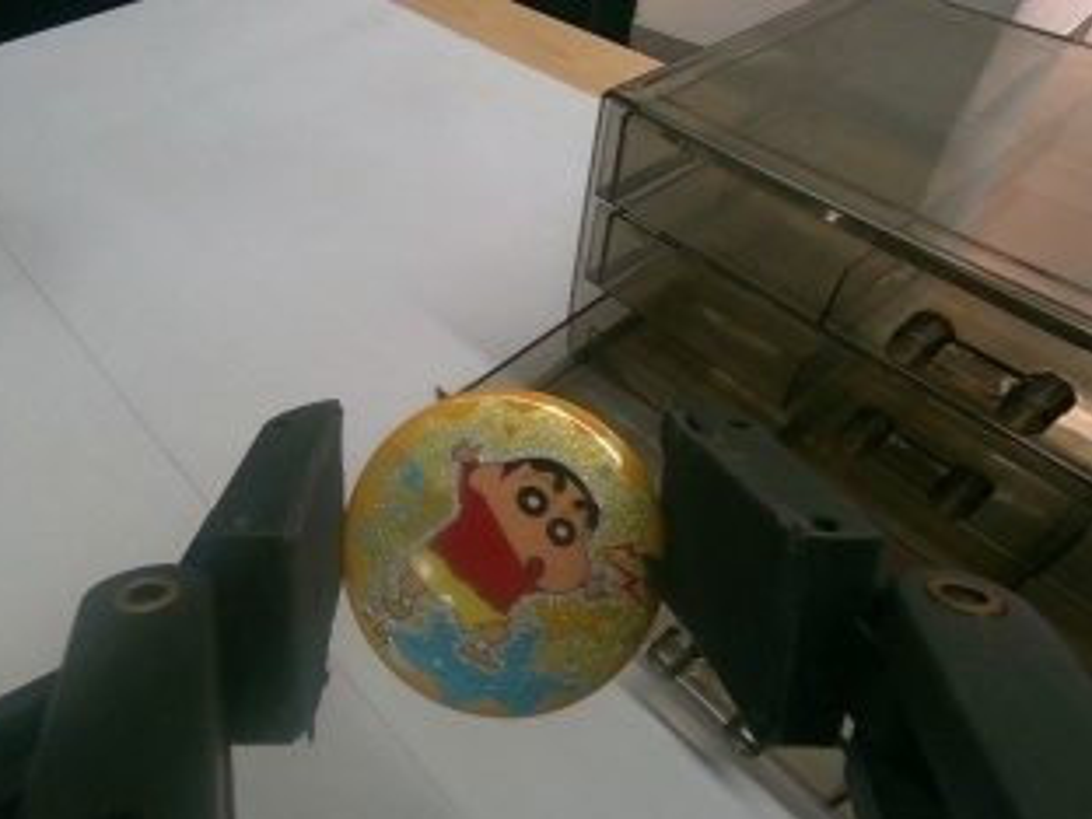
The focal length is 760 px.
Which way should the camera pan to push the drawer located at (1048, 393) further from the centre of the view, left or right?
Left
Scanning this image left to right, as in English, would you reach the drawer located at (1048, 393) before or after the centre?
After
